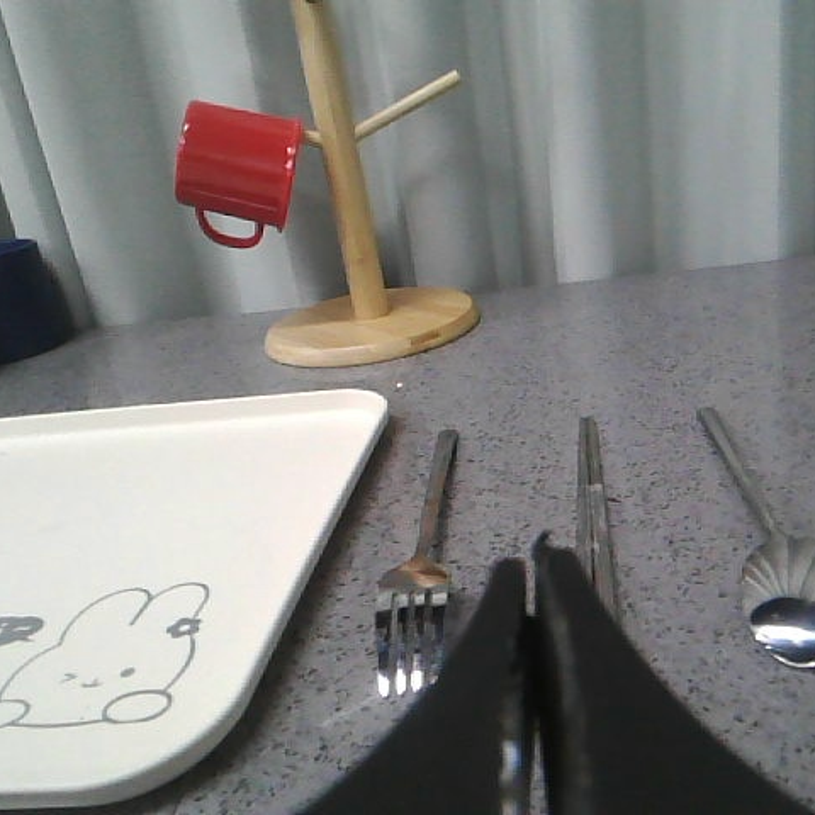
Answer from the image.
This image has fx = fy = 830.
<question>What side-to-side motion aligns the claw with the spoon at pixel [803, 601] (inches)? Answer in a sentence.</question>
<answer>Seen from the wrist camera, the spoon at pixel [803, 601] is offset from the fingertips by 3.3 inches to the right.</answer>
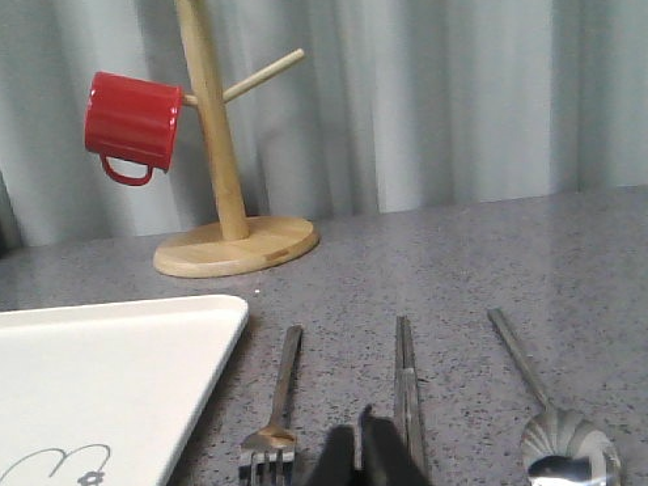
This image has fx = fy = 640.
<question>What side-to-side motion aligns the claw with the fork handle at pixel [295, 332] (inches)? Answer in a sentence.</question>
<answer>Seen from the wrist camera, the fork handle at pixel [295, 332] is offset from the fingertips by 1.6 inches to the left.</answer>
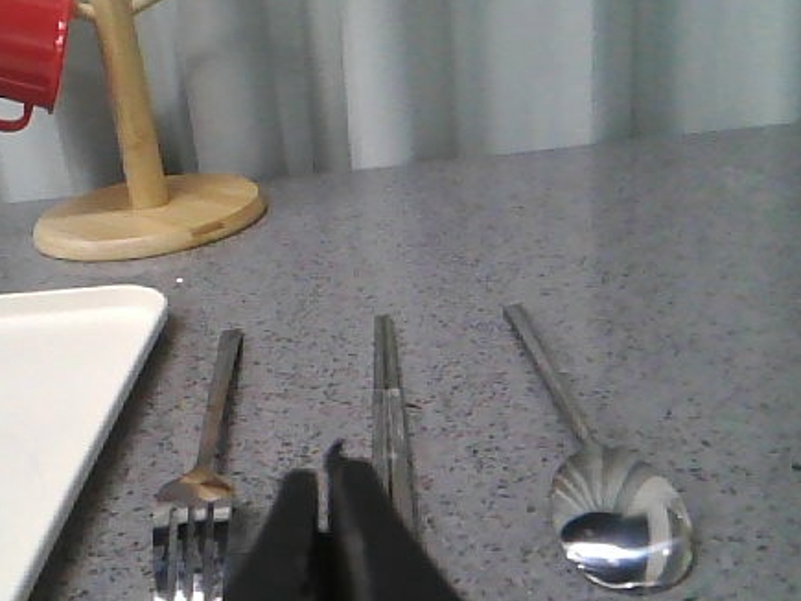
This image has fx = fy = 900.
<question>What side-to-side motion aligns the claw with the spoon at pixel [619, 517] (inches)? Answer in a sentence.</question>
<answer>Seen from the wrist camera, the spoon at pixel [619, 517] is offset from the fingertips by 3.3 inches to the right.</answer>
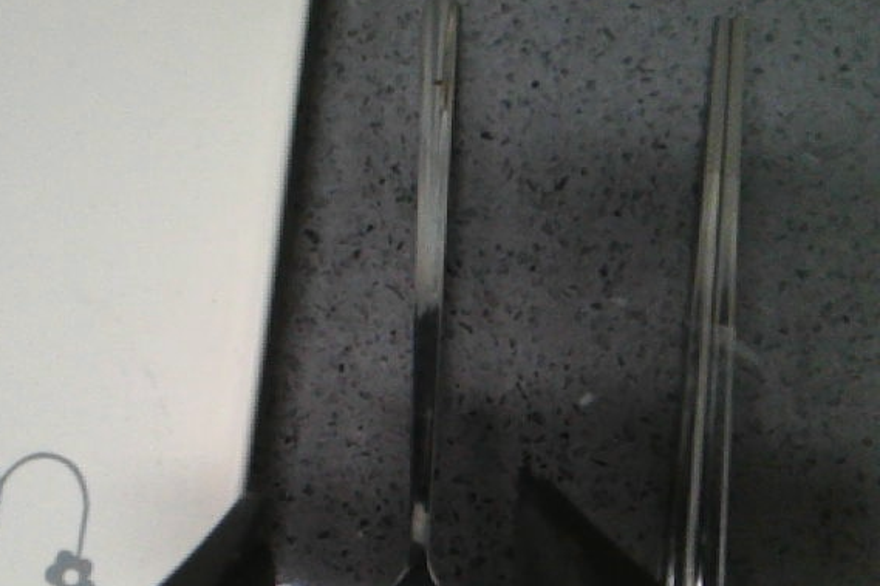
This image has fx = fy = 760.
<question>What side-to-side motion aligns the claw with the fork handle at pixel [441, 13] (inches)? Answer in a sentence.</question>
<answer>Seen from the wrist camera, the fork handle at pixel [441, 13] is offset from the fingertips by 0.5 inches to the right.</answer>
